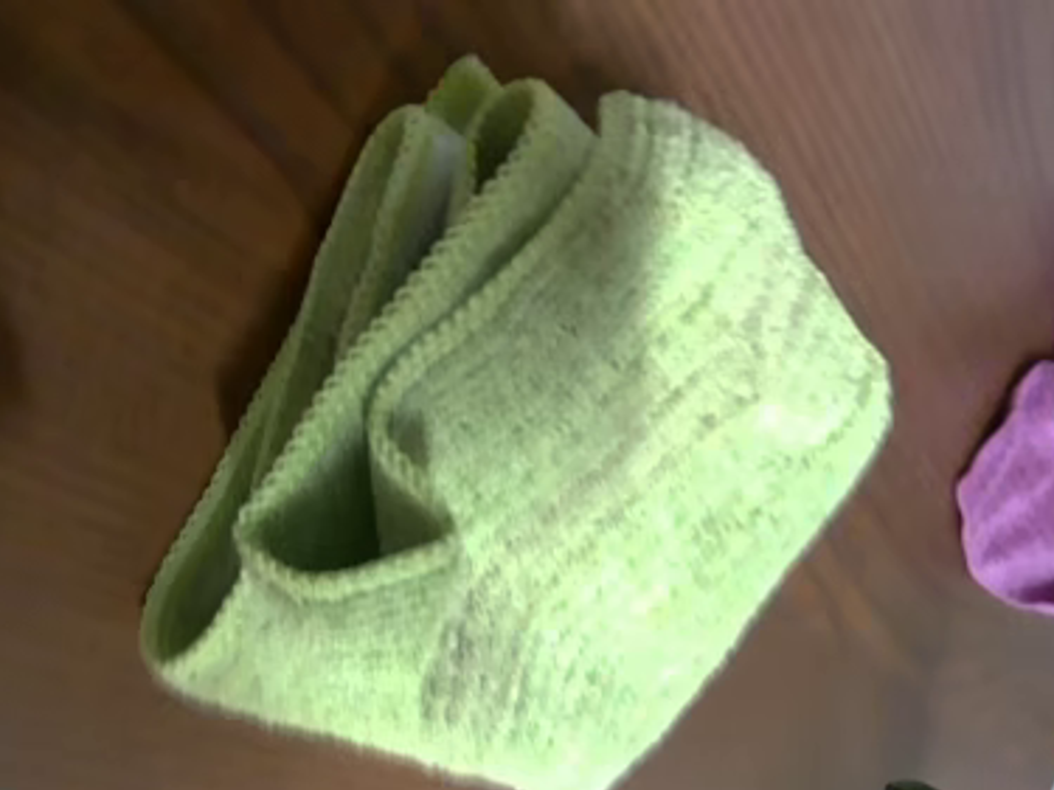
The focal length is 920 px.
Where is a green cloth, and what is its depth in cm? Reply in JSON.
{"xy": [555, 445], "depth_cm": 15.7}
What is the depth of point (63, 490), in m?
0.15
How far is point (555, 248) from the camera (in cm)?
14.2
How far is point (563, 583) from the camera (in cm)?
18.0
